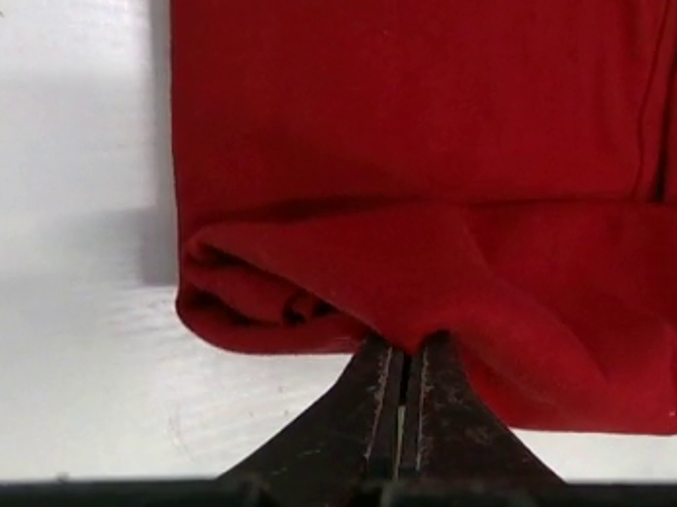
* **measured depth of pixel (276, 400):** 22.3 cm
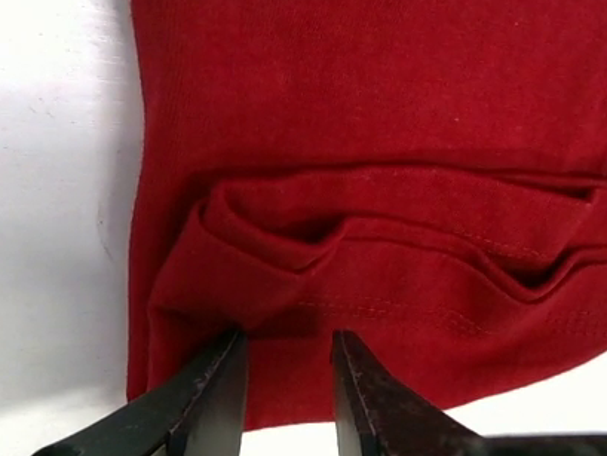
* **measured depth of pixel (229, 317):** 13.6 cm
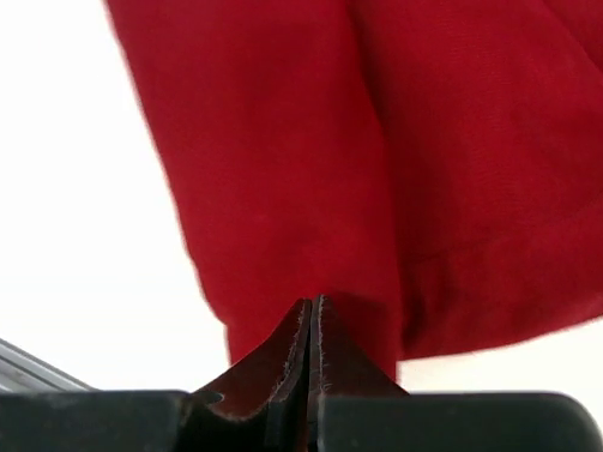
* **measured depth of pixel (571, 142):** 15.2 cm
